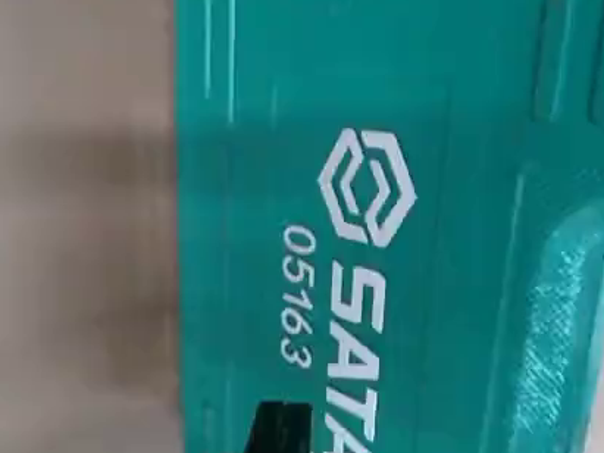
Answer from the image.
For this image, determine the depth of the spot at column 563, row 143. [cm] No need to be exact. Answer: 13cm
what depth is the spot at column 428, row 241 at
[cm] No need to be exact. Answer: 17cm
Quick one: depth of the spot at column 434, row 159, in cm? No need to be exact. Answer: 16cm
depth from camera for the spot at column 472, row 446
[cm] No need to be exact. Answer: 16cm
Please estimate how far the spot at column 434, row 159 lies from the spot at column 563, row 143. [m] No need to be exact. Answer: 0.04m
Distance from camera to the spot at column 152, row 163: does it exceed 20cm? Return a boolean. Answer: True
